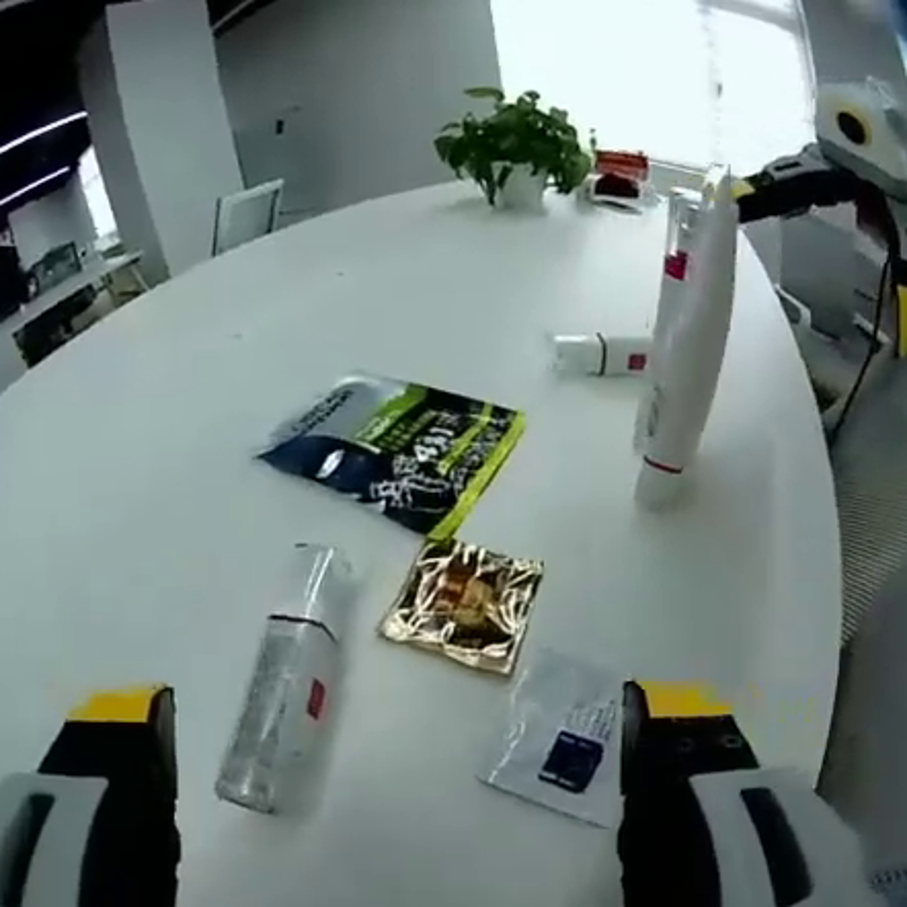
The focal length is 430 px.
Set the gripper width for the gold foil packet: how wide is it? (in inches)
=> The gold foil packet: about 2.4 inches.
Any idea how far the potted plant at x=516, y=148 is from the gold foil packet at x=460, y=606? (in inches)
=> That's roughly 39.0 inches.
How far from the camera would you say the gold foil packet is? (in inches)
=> That's 7.7 inches.
